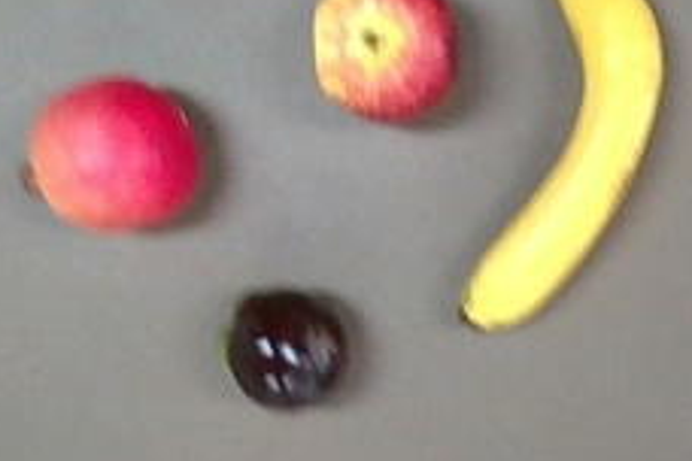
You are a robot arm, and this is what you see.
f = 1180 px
<question>Seen from the camera, is the motion right or left when the hand shifts sideways from where the plain pinkish-red fruit at (110, 150) is to where the red-and-yellow apple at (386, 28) is?</question>
<answer>right</answer>
<question>Suppose a sheet of paper hides the photo's left half. Would most of the banana be hidden?</question>
<answer>no</answer>
<question>Which object has less sideways clearance from the picture's right border, the red-and-yellow apple or the plain pinkish-red fruit at (110, 150)?</question>
<answer>the red-and-yellow apple</answer>
<question>With y measured downward from the top of the image, whose center has the lower y number, the plain pinkish-red fruit at (110, 150) or the banana?</question>
<answer>the plain pinkish-red fruit</answer>
<question>If you crop this photo from the top edge downward, is the plain pinkish-red fruit at (110, 150) the last of the two to be cut away, compared with the banana?</question>
<answer>no</answer>
